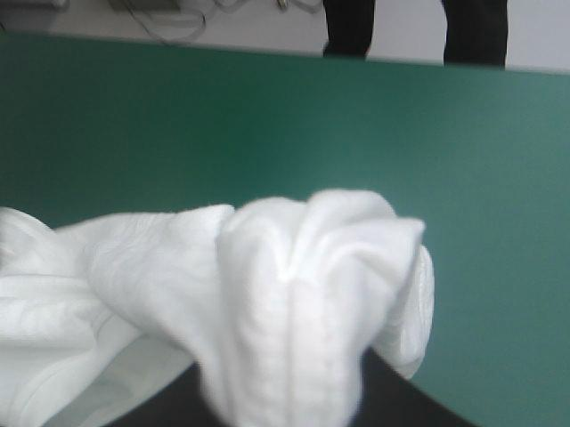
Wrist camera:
what is distance of the point at (303, 136) to the camera
(1) 0.549 m
(2) 1.043 m
-> 1
which is deeper the point at (475, 379) or the point at (482, 56)
(1) the point at (475, 379)
(2) the point at (482, 56)
-> 2
Tell me how far into the scene the point at (462, 414) sits, measured from the camera.
(1) 0.561 m
(2) 0.381 m
-> 2
